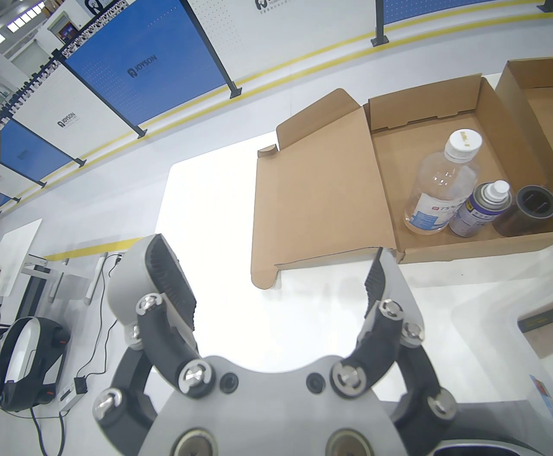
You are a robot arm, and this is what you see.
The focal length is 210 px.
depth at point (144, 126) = 270.7 cm
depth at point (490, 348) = 25.6 cm
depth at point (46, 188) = 341.6 cm
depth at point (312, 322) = 35.7 cm
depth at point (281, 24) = 172.3 cm
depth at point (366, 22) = 168.2 cm
